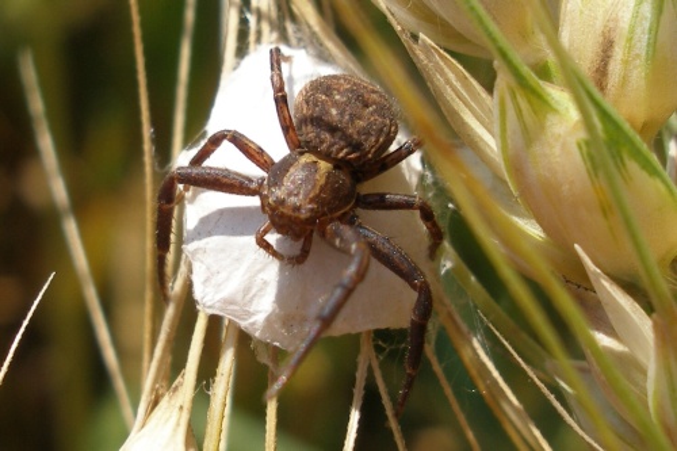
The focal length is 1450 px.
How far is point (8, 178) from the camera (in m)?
0.097
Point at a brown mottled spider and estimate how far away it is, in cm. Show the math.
Location: (320, 194)
Edge pixels: (271, 50), (417, 370)
Size in the image = √((417 - 271)² + (370 - 50)²) = 352 px
Real size ≈ 1.9 cm
Depth = focal length × real size / size in the image = 1450 × 1.9 / 352 = 7.8 cm
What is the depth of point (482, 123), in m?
0.062
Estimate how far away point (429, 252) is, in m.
0.074
